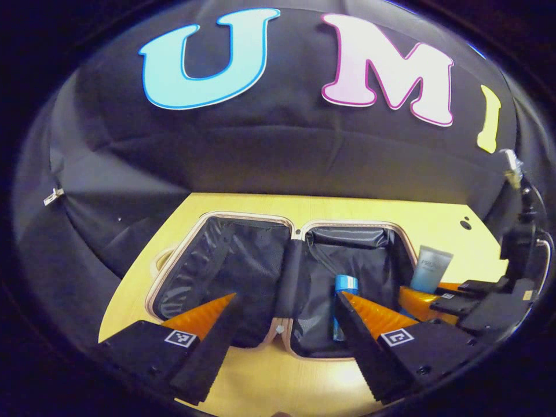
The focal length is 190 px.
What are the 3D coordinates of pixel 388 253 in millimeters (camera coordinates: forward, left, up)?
(350, -247, -114)

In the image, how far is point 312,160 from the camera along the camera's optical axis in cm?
40.9

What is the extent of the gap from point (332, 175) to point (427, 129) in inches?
11.58

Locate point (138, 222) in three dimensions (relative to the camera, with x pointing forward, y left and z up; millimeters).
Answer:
(576, 548, -59)

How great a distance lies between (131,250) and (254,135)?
66.6cm

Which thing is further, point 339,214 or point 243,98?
point 339,214

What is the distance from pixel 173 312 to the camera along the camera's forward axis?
23.8 cm

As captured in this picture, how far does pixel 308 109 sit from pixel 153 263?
0.528m

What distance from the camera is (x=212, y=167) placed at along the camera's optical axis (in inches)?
18.92

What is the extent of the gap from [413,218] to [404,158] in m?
0.229

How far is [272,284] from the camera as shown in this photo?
296 mm

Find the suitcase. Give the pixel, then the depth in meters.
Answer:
[277, 278], 0.303 meters

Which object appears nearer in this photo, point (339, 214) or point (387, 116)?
point (387, 116)

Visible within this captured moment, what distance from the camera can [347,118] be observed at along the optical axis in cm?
32.2

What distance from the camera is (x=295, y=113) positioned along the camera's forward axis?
32.1 cm

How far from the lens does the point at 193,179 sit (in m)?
0.540

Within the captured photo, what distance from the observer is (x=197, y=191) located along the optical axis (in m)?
0.601

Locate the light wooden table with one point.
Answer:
[439,223]

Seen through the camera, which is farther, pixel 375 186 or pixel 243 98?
pixel 375 186

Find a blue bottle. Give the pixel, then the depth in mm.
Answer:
(346,284), 293 mm
